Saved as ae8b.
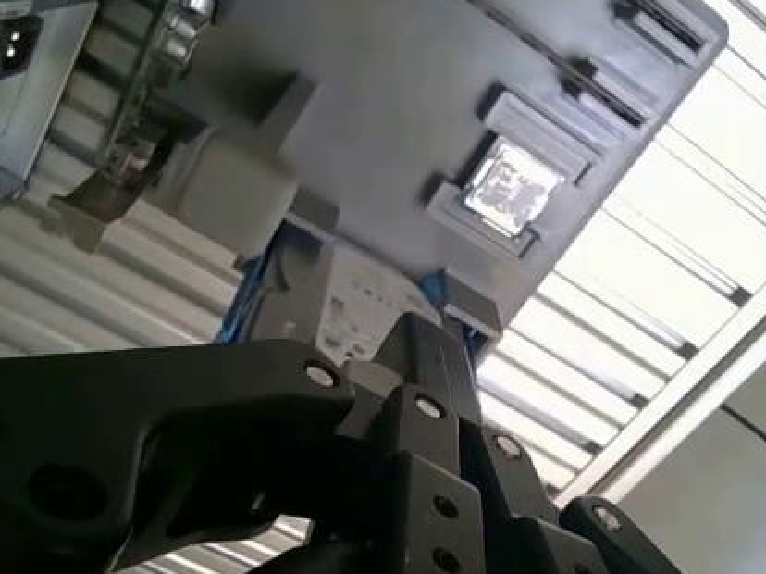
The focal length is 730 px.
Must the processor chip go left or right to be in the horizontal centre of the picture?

left

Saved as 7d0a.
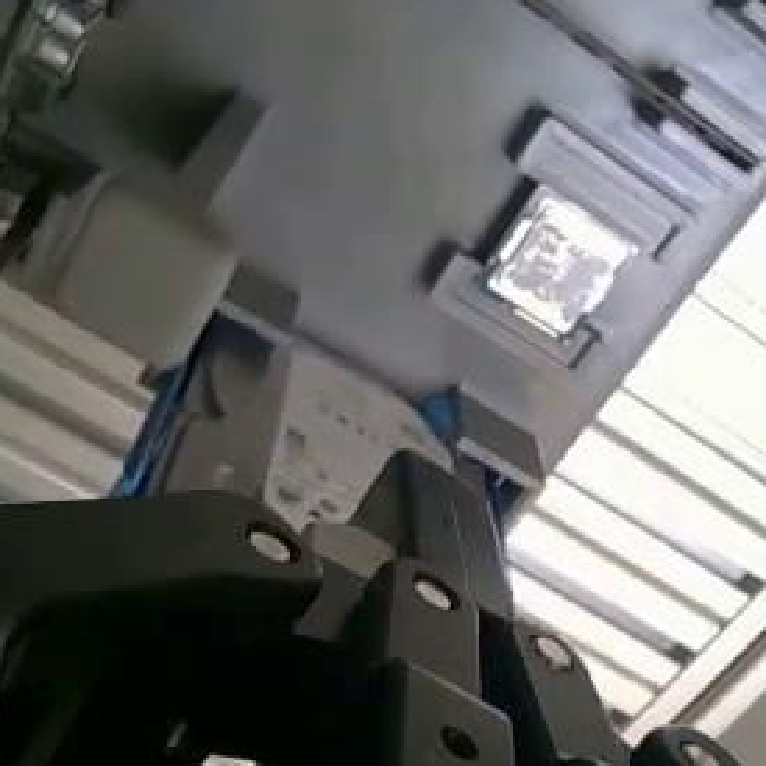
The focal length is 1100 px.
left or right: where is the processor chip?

right

